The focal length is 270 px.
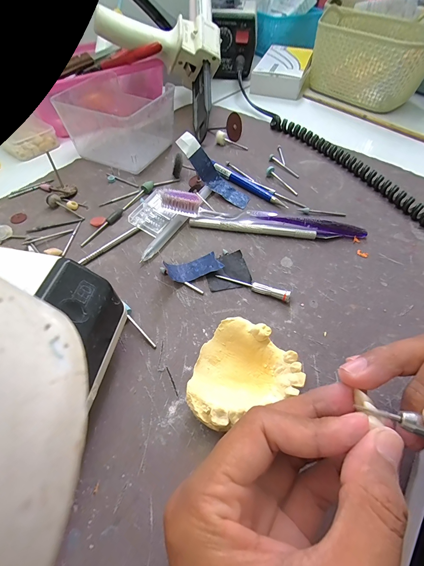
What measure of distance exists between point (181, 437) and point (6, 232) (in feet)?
0.741

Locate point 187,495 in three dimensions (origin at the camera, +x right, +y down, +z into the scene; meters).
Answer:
(-0.009, 0.078, 0.101)

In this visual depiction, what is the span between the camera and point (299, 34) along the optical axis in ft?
1.681

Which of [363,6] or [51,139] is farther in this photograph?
[363,6]

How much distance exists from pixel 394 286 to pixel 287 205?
0.120m

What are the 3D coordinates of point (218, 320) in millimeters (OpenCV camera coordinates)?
(5, 27, 200)

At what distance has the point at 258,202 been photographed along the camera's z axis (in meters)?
0.281

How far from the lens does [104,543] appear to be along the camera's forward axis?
0.129 metres

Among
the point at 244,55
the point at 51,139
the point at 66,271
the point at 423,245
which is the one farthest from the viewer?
the point at 244,55

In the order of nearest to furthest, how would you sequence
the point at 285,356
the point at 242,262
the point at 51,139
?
the point at 285,356 → the point at 242,262 → the point at 51,139

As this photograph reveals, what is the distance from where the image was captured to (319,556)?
8.2 centimetres

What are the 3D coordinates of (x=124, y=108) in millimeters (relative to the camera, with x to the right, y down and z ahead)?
(-109, -217, 341)

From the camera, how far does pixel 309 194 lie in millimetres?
293

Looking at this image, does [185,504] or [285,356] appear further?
[285,356]

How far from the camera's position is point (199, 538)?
9.0 cm

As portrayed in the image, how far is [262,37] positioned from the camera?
527 millimetres

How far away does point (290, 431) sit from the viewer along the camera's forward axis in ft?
0.348

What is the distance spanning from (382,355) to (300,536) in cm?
8.3

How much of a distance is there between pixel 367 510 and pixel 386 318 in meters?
0.150

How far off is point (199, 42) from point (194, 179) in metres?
0.188

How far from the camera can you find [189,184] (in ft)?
0.970

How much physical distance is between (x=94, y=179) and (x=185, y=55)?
199 mm

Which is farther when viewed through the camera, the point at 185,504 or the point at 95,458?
the point at 95,458
